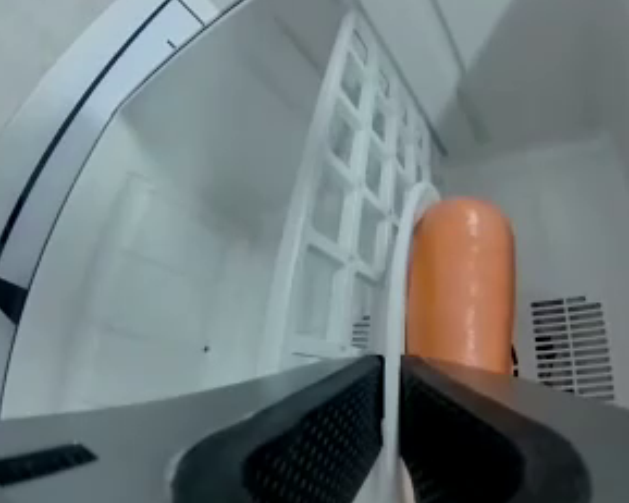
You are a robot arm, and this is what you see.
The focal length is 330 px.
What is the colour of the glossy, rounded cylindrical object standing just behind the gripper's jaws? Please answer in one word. Orange
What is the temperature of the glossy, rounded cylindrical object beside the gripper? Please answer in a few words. Cannot be determined from the photo.
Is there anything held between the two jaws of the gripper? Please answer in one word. Yes
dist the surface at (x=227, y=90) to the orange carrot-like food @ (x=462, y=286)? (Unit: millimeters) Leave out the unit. 214
